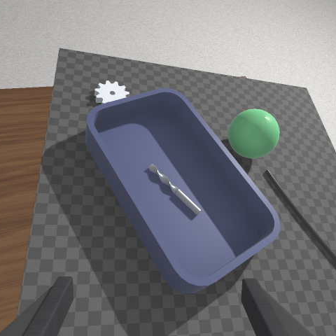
> If you stretched a string from the gear at pixel <110, 92> straight to point <45, 286>, how long would it be? Give it in cm. A rough figure will do.
26cm
> If you stretched a string from point <232, 165> straight to the ball at pixel <253, 133>, how long would it be? Give it in cm. A rough figure will do.
5cm
> If you stretched a string from point <241, 69> straight to the tray at pixel <188, 168>, how long would it be? Give it in cm. A rough figure will do.
185cm
> If you stretched a string from point <205, 241> straight to point <10, 278>, how long would it be? Give it in cm. A rough figure will do.
20cm
> If you stretched a string from point <224, 241> straight to point <201, 134>, how long would it be? Give it in cm. A rough figure will do.
14cm
> Depth to the gear at pixel <110, 92>, please. Give it in cm. A rough figure will do.
42cm
